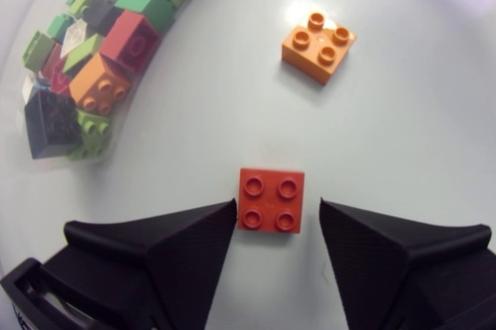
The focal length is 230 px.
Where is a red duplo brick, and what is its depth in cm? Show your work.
Pixel: (271, 199)
Opposite edges: (237, 198), (301, 203)
Apparent size = √((301 - 237)² + (203 - 198)²) = 64 px
Physical size ≈ 3.2 cm
Distance = focal length × physical size / apparent size = 230 × 3.2 / 64 = 11.5 cm
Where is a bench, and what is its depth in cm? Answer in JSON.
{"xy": [417, 103], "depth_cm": 12.9}
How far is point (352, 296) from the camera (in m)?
0.069
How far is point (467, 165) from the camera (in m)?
0.126
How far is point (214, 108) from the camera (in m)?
0.129
